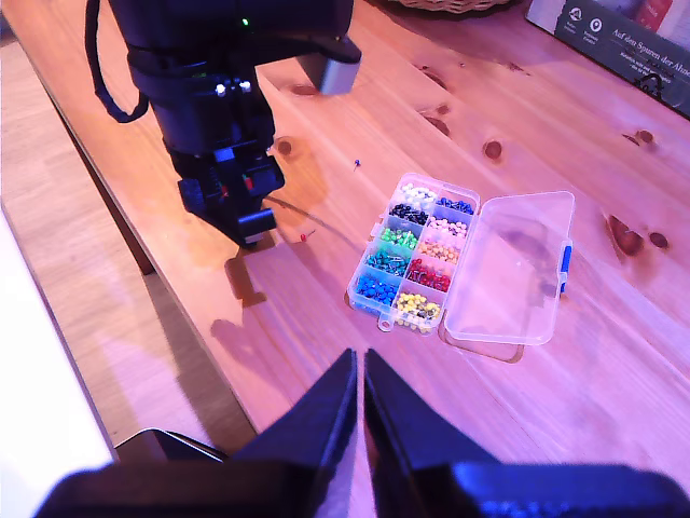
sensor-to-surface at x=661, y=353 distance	12.8 inches
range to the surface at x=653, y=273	14.3 inches
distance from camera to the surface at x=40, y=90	66.5 inches
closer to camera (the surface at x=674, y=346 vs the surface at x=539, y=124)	the surface at x=674, y=346
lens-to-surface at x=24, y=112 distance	63.8 inches
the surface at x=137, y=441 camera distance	34.5 inches
